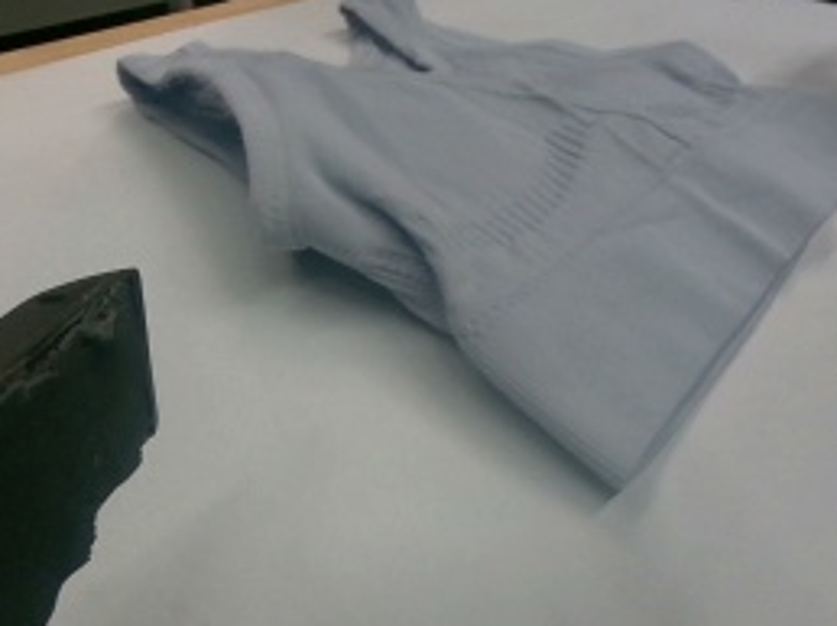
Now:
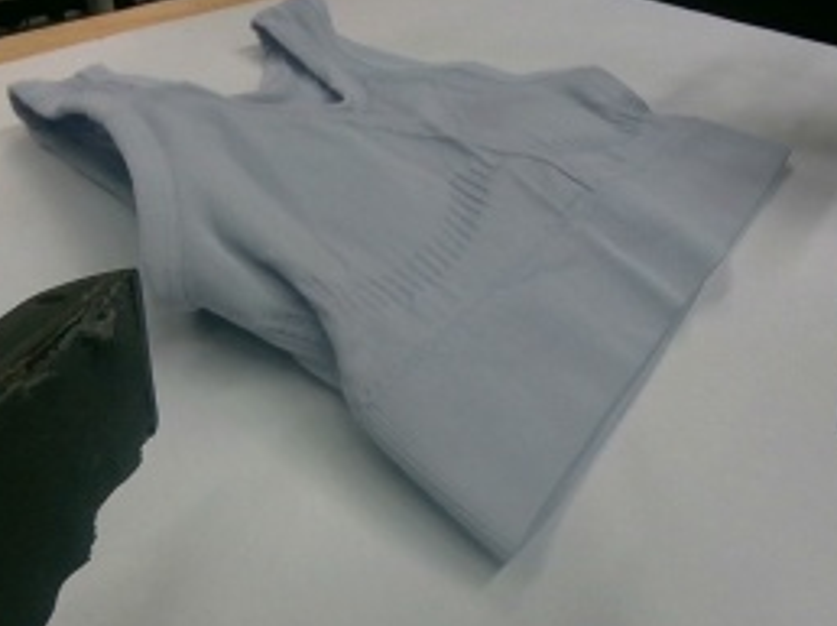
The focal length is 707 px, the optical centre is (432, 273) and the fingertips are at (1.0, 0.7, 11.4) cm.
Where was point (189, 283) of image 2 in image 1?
[297, 221]
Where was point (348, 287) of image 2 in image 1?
[451, 227]
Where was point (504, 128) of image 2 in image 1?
[597, 91]
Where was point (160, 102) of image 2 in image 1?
[263, 63]
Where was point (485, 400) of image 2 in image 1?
[590, 338]
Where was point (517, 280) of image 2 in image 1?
[616, 230]
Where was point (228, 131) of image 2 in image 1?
[328, 88]
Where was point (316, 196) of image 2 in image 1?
[415, 146]
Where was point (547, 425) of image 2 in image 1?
[654, 365]
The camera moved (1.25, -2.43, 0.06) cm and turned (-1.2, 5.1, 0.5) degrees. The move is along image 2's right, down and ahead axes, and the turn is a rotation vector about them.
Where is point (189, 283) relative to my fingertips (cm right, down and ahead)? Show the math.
Match in image 1: (297, 221)
Lens distortion: small
With the camera's turn undone = (297, 221) rotated by (1.2, -5.1, -0.5) degrees = (230, 206)
Parallax in y = 206 - 283 = -77 px
Pixels from centre = 206 - 273 = -67 px
Depth = (focal length * move down - pixels from centre * move ahead) / parallax = (707 * (-2.43) - (-67) * 0.06) / (-77) = (-1718.01 - (-4.02)) / (-77) = -1713.99 / (-77) = 22.3 cm
Right of the camera = (x - centre x) * depth / focal length = (189 - 432) * 22.3 / 707 = -7.7 cm
Down from the camera = (y - centre y) * depth / focal length = (283 - 273) * 22.3 / 707 = 0.3 cm
Offset = (right, down, depth) - fingertips = (-7.7, 0.3, 22.3) - (1.0, 0.7, 11.4) = (-8.7, -0.4, 10.9) cm
Between the fingers? no
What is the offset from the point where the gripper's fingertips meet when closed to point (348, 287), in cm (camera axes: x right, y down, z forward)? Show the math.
Match in image 1: (451, 227)
Lens distortion: small
With the camera's turn undone = (451, 227) rotated by (1.2, -5.1, -0.5) degrees = (388, 212)
Parallax in y = 212 - 287 = -75 px
Pixels from centre = 212 - 273 = -61 px
Depth = (focal length * move down - pixels from centre * move ahead) / parallax = (707 * (-2.43) - (-61) * 0.06) / (-75) = (-1718.01 - (-3.66)) / (-75) = -1714.35 / (-75) = 22.9 cm
Right of the camera = (x - centre x) * depth / focal length = (348 - 432) * 22.9 / 707 = -2.7 cm
Down from the camera = (y - centre y) * depth / focal length = (287 - 273) * 22.9 / 707 = 0.5 cm
Offset = (right, down, depth) - fingertips = (-2.7, 0.5, 22.9) - (1.0, 0.7, 11.4) = (-3.7, -0.2, 11.5) cm
Between the fingers? no
